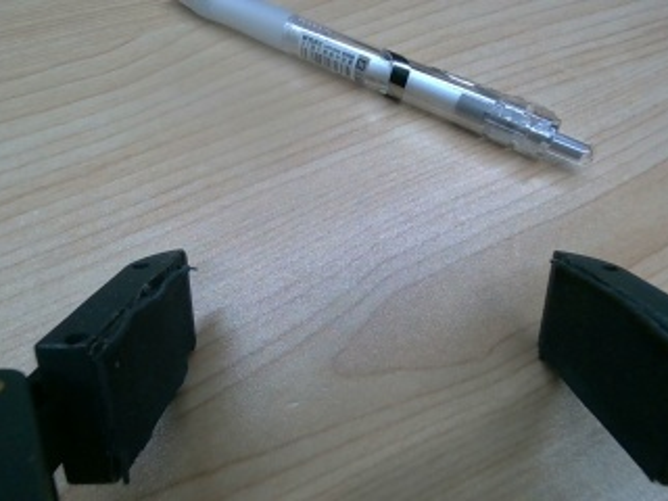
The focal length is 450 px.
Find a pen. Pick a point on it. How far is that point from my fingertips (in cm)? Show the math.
Where the fingertips would meet: at (364, 276), depth ~ 11.2 cm
Pen: at (493, 113), depth ~ 12.3 cm
Ahead = object depth - fingertip depth = 12.3 - 11.2 = 1.1 cm
Right of the fingertips ~ 3.6 cm
Down from the fingertips ~ -4.4 cm
Straight-line distance = sqrt(ahead**2 + right**2 + down**2) = sqrt(1.1**2 + 3.6**2 + (-4.4)**2) = 5.8 cm
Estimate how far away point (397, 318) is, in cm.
10.4
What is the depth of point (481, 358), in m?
0.100
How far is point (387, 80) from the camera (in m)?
0.132
